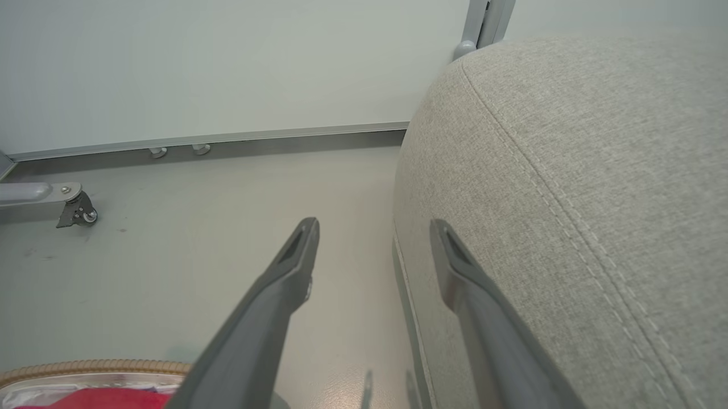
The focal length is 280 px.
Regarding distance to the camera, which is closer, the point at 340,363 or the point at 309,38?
the point at 340,363

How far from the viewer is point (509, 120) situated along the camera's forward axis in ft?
0.590

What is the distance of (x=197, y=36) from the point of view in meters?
0.440

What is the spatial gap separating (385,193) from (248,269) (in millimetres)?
296

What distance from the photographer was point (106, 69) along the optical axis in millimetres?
458

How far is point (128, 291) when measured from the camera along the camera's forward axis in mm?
453

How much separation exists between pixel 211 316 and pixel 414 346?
31.2cm

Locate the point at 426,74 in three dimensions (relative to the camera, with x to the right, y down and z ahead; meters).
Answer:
(0.121, -0.247, 0.531)

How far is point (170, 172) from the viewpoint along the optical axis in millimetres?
628

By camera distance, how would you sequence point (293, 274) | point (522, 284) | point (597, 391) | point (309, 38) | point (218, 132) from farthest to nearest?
point (218, 132) → point (309, 38) → point (522, 284) → point (597, 391) → point (293, 274)

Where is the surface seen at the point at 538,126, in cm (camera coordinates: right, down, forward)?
(10.6, -4.7, 16.6)

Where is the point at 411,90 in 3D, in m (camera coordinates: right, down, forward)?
(0.096, -0.225, 0.554)

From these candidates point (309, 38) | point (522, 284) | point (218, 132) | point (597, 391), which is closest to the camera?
point (597, 391)

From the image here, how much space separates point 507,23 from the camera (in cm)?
47.1

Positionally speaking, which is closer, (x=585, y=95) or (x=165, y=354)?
(x=585, y=95)

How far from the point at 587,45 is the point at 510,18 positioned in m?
0.339

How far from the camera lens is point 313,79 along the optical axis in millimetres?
517

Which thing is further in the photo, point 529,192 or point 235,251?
point 235,251

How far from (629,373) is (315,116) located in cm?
57.3

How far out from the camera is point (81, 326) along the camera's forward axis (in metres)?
0.416

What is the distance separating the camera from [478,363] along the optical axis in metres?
0.066

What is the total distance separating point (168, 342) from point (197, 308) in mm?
58

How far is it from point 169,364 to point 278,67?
18.21 inches
